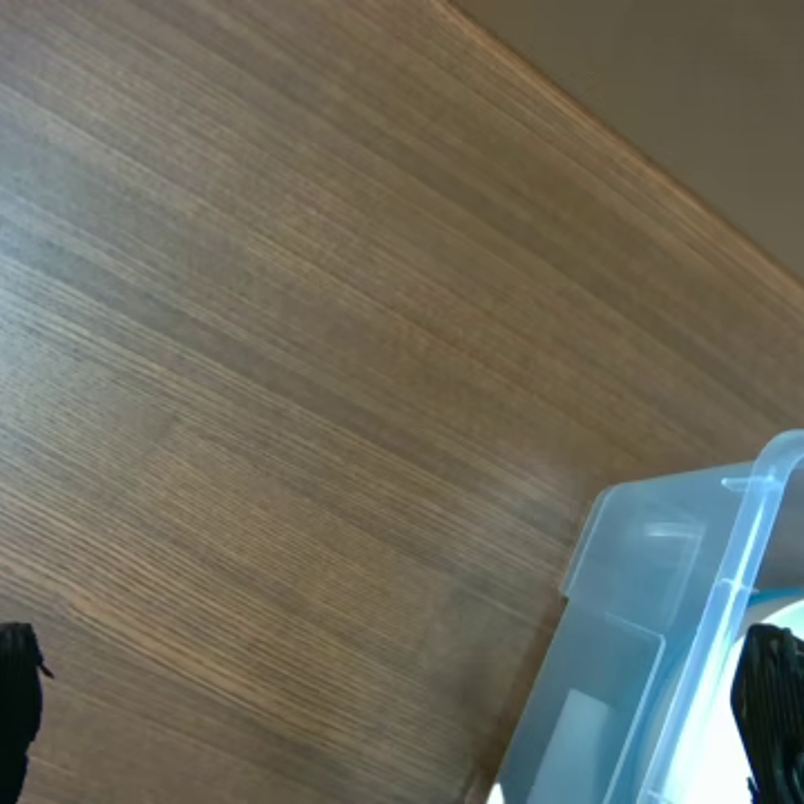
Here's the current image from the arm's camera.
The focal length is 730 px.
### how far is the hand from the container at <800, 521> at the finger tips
30.8 centimeters

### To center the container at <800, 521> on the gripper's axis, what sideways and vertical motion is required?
right 19.0 centimeters, down 12.5 centimeters

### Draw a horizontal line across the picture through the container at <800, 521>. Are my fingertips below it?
yes

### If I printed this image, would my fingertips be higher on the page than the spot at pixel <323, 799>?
yes

